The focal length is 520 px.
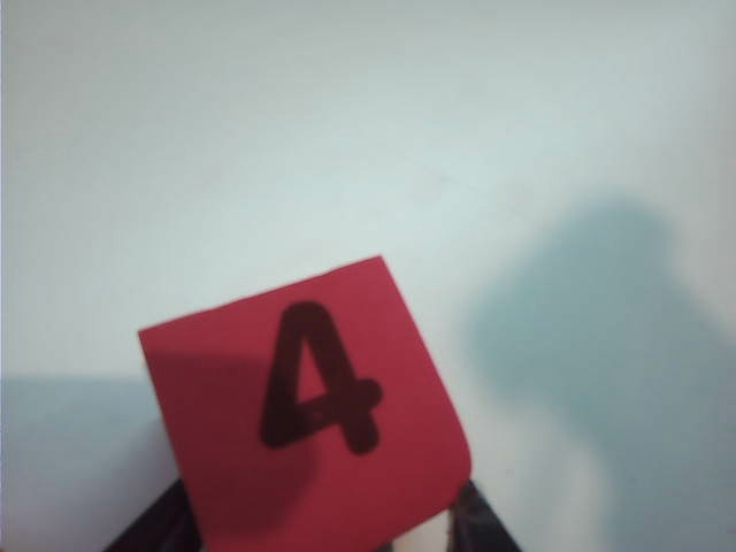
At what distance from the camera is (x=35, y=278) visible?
14.5 cm

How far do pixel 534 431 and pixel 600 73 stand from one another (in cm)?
16.3

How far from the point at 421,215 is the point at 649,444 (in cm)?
10.2

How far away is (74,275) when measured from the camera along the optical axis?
0.147 m

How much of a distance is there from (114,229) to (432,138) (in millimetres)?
113

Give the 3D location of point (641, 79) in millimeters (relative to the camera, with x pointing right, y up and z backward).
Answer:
(118, 88, -235)

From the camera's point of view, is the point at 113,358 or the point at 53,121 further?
the point at 53,121

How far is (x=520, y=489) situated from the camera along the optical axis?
14.9 cm

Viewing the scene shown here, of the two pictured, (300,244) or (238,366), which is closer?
(238,366)

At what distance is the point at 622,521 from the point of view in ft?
0.498

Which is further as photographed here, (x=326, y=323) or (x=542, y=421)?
(x=542, y=421)

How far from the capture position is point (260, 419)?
0.093 metres

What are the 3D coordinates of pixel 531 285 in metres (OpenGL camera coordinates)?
(0.053, -0.003, -0.178)

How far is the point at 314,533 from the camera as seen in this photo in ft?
0.286

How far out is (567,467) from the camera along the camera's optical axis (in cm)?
15.5

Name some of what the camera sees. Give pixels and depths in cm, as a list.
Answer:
- pinkish-red block (309,401): 9.6 cm

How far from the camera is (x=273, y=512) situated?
0.087 m

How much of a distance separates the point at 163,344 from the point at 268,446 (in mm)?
26
